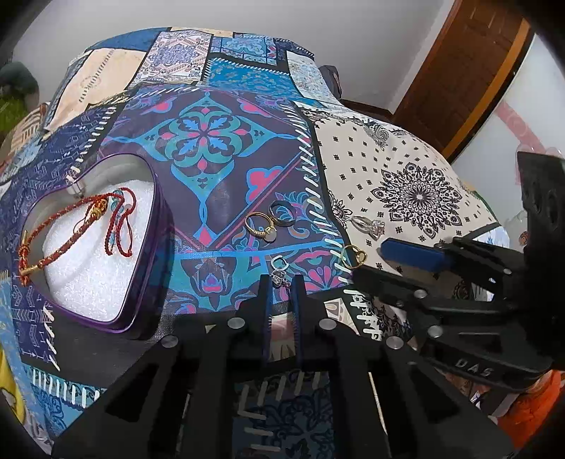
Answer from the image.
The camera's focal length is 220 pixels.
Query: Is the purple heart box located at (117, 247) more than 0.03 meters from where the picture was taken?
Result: Yes.
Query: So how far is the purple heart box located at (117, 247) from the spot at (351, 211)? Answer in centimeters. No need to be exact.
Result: Approx. 18 centimeters.
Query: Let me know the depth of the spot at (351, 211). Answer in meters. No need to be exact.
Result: Approx. 0.19 meters.
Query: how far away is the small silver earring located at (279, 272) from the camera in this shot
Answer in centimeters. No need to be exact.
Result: Approx. 13 centimeters.
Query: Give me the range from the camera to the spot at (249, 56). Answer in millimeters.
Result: Approx. 450 millimeters.
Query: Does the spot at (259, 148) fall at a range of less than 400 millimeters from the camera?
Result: Yes.
